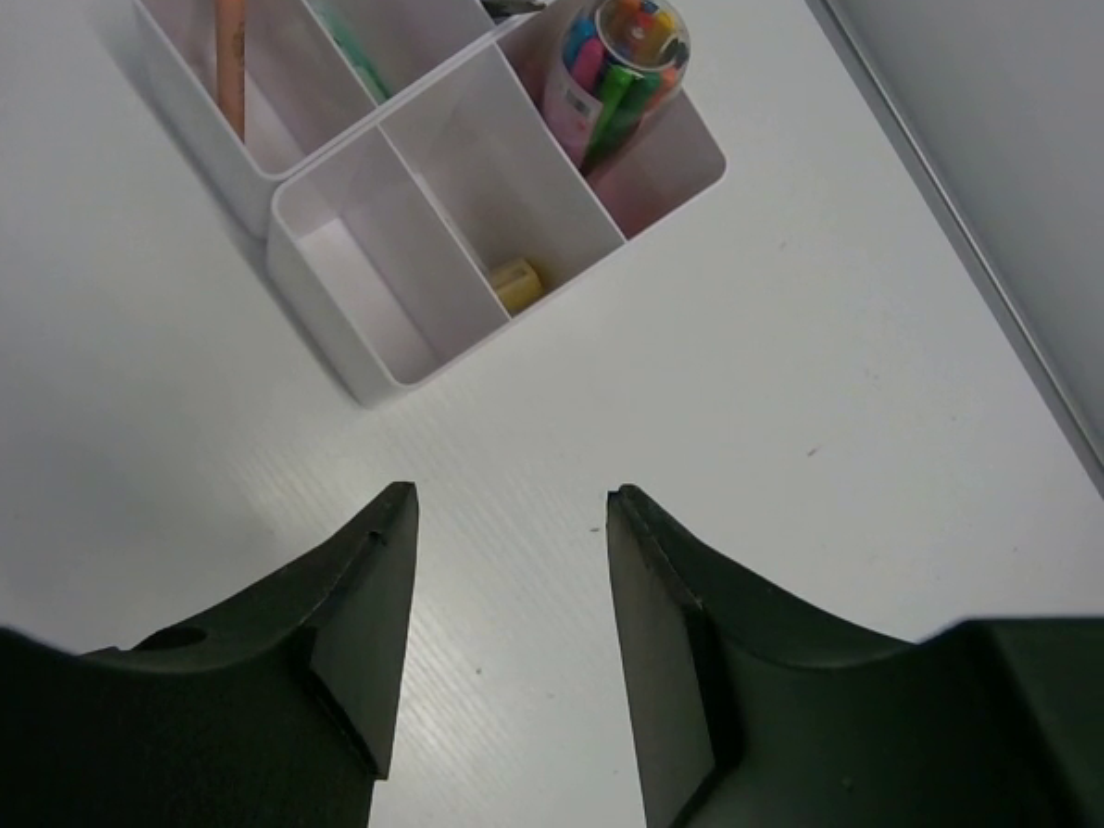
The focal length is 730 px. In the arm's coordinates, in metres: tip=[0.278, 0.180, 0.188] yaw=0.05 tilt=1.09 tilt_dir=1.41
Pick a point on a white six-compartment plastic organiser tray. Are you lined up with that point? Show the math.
White six-compartment plastic organiser tray: at (330, 332)
Going straight down, the gripper lands at: (349, 521)
Gap right in the image ≈ -0.016 m
Gap up in the image ≈ 0.079 m
Image right, in the arm's axes = (cos(yaw), sin(yaw)) = (cos(0.05), sin(0.05)) = (0.999, 0.050)
Image up, in the arm's axes = (-sin(yaw), cos(yaw)) = (-0.050, 0.999)
Move = gap right × image right + gap up × image up = -0.016 × (0.999, 0.050) + 0.079 × (-0.050, 0.999) = (-0.020, 0.078) m
New position = tip + move = (0.278, 0.180) + (-0.020, 0.078) = (0.258, 0.258) m
Distance to move = √((-0.020)² + 0.078²) = 0.081 m
Lined up (within 0.02 m)? 0.081 ≥ 0.02, so no
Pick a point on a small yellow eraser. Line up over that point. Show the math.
Small yellow eraser: at (514, 280)
Going straight down, the gripper lands at: (349, 521)
Gap right in the image ≈ 0.061 m
Gap up in the image ≈ 0.106 m
Image right, in the arm's axes = (cos(yaw), sin(yaw)) = (cos(0.05), sin(0.05)) = (0.999, 0.050)
Image up, in the arm's axes = (-sin(yaw), cos(yaw)) = (-0.050, 0.999)
Move = gap right × image right + gap up × image up = 0.061 × (0.999, 0.050) + 0.106 × (-0.050, 0.999) = (0.056, 0.109) m
New position = tip + move = (0.278, 0.180) + (0.056, 0.109) = (0.334, 0.289) m
Distance to move = √(0.056² + 0.109²) = 0.123 m
Already lined up (within 0.02 m)? 0.123 ≥ 0.02, so no
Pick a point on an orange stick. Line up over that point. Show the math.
Orange stick: at (230, 32)
Going straight down, the gripper lands at: (349, 521)
Gap right in the image ≈ -0.065 m
Gap up in the image ≈ 0.190 m
Image right, in the arm's axes = (cos(yaw), sin(yaw)) = (cos(0.05), sin(0.05)) = (0.999, 0.050)
Image up, in the arm's axes = (-sin(yaw), cos(yaw)) = (-0.050, 0.999)
Move = gap right × image right + gap up × image up = -0.065 × (0.999, 0.050) + 0.190 × (-0.050, 0.999) = (-0.074, 0.187) m
New position = tip + move = (0.278, 0.180) + (-0.074, 0.187) = (0.204, 0.367) m
Distance to move = √((-0.074)² + 0.187²) = 0.201 m
Already lined up (within 0.02 m)? 0.201 ≥ 0.02, so no
